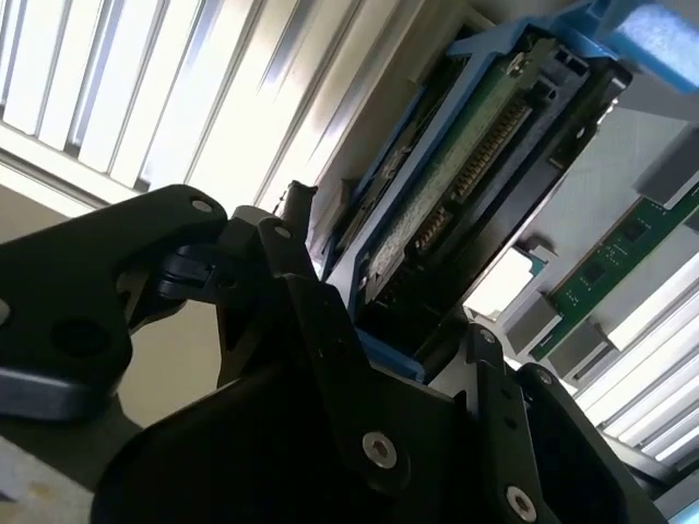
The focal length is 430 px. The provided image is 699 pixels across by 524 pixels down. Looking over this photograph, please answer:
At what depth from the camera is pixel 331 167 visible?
0.227m

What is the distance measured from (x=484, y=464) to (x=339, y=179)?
0.175 metres

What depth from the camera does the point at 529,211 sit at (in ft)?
0.361

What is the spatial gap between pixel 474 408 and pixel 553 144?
65 millimetres

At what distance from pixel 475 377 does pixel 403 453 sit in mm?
41

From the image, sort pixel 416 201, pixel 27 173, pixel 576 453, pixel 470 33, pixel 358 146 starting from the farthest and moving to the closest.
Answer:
pixel 27 173, pixel 358 146, pixel 470 33, pixel 416 201, pixel 576 453

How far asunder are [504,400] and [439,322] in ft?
0.101

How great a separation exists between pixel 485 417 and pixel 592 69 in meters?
0.082

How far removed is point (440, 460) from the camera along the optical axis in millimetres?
77

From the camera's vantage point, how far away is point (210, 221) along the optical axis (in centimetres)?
10.3

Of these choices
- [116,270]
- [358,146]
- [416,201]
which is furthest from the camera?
[358,146]

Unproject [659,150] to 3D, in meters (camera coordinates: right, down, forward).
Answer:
(0.156, -0.055, 0.214)

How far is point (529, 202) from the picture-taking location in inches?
4.30

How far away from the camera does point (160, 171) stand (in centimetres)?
24.2

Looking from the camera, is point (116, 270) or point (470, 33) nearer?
point (116, 270)

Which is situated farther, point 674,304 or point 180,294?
point 674,304

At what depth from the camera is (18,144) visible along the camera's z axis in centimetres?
23.9

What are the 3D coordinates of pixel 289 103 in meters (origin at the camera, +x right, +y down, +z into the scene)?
(-0.029, -0.080, 0.221)

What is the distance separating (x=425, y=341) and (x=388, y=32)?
0.500ft

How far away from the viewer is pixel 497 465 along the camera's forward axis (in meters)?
0.074

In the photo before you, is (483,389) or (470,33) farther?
(470,33)

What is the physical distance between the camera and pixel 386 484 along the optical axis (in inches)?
2.45

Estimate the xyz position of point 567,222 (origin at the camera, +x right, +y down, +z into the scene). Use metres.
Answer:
(0.119, -0.021, 0.234)
